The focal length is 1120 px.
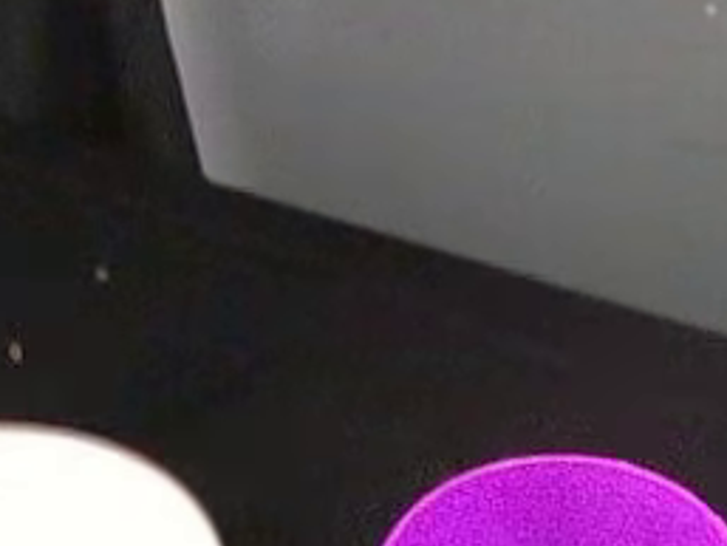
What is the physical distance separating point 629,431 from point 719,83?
384mm

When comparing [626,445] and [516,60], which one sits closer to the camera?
[626,445]

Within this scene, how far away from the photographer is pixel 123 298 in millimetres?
467

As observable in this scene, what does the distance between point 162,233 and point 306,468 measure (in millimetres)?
175

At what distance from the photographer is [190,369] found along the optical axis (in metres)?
0.422

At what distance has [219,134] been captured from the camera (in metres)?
1.023

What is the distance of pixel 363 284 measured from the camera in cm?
45.5

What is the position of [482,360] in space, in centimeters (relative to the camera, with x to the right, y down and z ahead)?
(4.4, 3.2, 40.7)

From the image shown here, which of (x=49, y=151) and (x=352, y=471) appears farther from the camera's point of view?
(x=49, y=151)

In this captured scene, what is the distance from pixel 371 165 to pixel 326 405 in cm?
53.3

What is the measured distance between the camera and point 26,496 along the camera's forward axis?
0.830ft

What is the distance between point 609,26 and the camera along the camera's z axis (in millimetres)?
717

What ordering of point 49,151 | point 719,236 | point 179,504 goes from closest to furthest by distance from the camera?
point 179,504
point 49,151
point 719,236

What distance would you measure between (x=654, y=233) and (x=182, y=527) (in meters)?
0.589

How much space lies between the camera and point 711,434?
363 millimetres

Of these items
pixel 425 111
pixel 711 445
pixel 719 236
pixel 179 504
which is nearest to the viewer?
pixel 179 504

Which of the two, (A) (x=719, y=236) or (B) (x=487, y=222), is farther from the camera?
(B) (x=487, y=222)

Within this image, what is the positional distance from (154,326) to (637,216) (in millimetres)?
423

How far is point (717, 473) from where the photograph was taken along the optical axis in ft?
1.141

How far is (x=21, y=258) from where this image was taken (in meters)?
0.502

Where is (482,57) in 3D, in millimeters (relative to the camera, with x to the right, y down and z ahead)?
(86, -156, 795)

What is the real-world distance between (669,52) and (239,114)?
42.5 cm

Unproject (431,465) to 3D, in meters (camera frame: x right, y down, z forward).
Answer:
(0.023, 0.062, 0.368)
